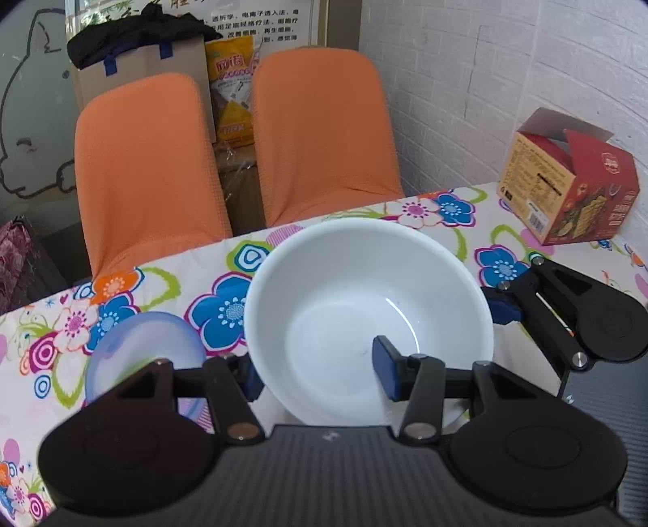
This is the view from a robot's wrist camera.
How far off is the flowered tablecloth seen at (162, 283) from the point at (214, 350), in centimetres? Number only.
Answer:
10.1
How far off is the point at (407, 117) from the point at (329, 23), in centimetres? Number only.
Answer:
51.4
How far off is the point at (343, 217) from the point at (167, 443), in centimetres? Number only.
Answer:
31.6
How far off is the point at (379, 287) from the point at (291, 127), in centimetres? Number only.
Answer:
61.9
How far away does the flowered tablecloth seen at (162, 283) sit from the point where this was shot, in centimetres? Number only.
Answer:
26.7
